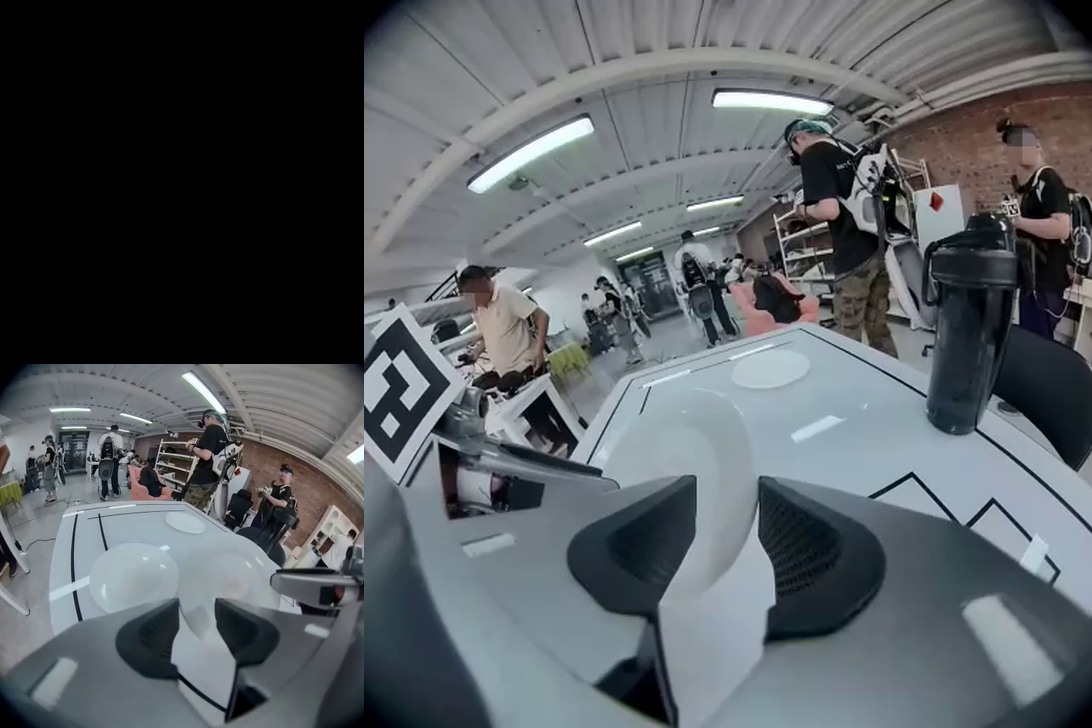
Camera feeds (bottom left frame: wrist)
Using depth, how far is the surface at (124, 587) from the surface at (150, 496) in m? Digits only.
1.736
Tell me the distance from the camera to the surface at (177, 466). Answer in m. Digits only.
3.428
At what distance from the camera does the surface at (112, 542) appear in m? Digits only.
0.232
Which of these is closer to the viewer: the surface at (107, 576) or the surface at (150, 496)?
surface at (107, 576)
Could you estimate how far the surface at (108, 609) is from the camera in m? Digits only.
0.131
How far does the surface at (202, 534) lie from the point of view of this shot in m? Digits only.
0.364
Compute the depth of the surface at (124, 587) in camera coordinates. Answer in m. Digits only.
0.165
